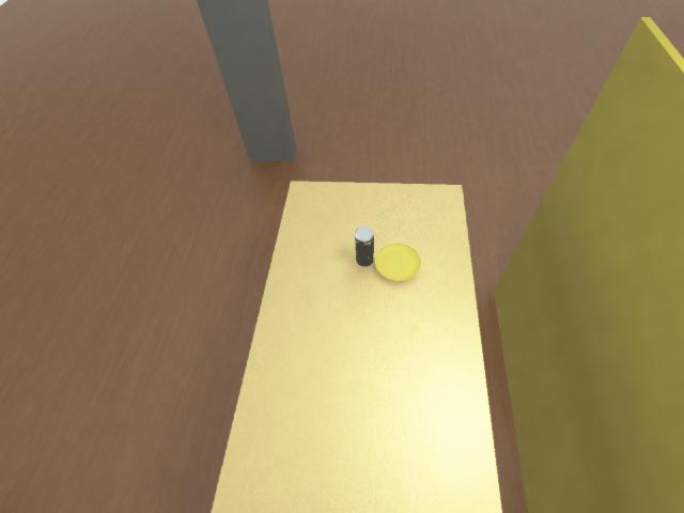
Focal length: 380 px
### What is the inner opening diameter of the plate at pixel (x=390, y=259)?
5.2 in

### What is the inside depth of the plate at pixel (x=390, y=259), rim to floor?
0.4 in

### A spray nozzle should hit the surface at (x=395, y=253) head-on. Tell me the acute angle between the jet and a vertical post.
3°

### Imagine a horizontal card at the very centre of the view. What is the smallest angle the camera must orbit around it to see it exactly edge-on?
55°

